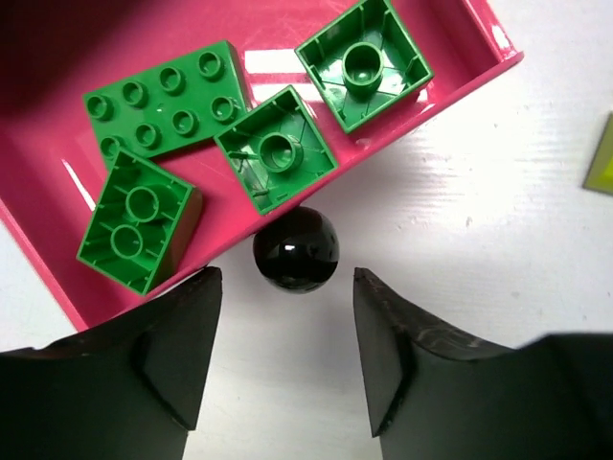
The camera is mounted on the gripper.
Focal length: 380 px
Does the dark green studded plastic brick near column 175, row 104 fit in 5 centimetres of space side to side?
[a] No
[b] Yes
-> [b]
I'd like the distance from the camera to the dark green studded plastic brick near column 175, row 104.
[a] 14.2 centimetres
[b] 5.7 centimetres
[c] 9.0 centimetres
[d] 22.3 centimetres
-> [a]
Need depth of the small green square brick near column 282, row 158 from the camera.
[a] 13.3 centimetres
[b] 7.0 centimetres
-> [a]
